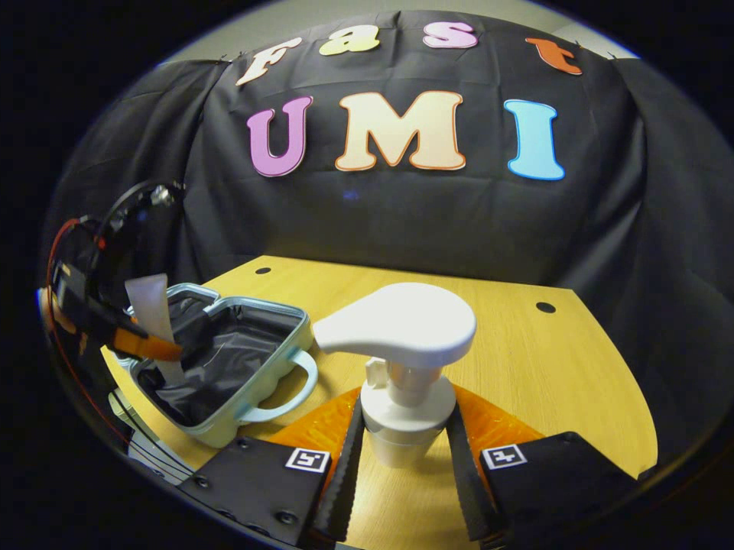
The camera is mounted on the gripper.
Q: How far does the white pump bottle at (x=397, y=328) lie from the point of view of this shot, in cm? Answer in a sentence.
A: The distance between the lens and the white pump bottle at (x=397, y=328) is 7.7 centimeters.
Q: How far apart, point to point, are the point at (x=536, y=223) and the white pump bottle at (x=397, y=328), in cm? Answer in a sentence.
A: Going straight from the point at (x=536, y=223) to the white pump bottle at (x=397, y=328) covers 72.5 centimeters.
Q: I'd like the distance from the camera to the suitcase at (x=251, y=389). In cm, please. Answer in a sentence.
A: The suitcase at (x=251, y=389) appears at a camera distance of 26.7 centimeters.
Q: Please report the distance between the lens and the table at (x=526, y=367). In cm, please. Answer in a sentence.
A: The distance between the lens and the table at (x=526, y=367) is 33.4 centimeters.
Q: What is the distance between the camera and the point at (x=382, y=399), in cm? Tell me briefly.
A: The scene depth at the point at (x=382, y=399) is 10.5 centimeters.
